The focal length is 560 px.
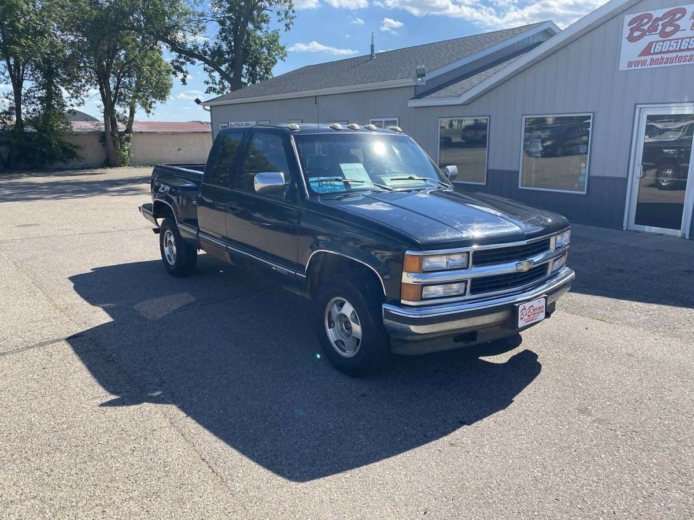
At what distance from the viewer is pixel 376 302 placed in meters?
4.13

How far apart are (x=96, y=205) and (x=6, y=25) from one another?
16727mm

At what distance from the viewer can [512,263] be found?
4180 mm

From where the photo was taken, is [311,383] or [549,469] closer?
[549,469]

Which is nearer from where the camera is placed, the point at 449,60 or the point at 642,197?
the point at 642,197

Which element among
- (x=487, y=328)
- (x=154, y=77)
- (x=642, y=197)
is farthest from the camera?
(x=154, y=77)

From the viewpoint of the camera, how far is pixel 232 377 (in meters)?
4.48

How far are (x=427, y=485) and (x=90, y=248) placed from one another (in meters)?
8.06

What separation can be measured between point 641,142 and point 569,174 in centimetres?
162

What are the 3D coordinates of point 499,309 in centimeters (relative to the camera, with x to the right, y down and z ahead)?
(112, 37, 406)

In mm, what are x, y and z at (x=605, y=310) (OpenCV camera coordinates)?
(2892, 565, 6219)

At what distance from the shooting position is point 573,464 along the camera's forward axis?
3.31 m

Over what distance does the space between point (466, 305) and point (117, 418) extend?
2.54 m

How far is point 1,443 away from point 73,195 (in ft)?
56.1

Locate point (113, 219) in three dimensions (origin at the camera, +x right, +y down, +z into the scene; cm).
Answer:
(-543, -93, 1295)

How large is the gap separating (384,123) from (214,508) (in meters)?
14.9

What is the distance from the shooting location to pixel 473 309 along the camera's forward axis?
3.96 metres

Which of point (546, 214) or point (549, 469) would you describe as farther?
point (546, 214)

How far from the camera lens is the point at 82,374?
14.8 ft

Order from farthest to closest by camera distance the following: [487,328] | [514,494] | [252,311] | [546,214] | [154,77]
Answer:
[154,77], [252,311], [546,214], [487,328], [514,494]

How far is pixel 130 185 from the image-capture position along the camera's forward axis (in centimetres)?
2266

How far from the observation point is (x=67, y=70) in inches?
1136

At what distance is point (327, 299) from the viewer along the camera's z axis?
4.46m
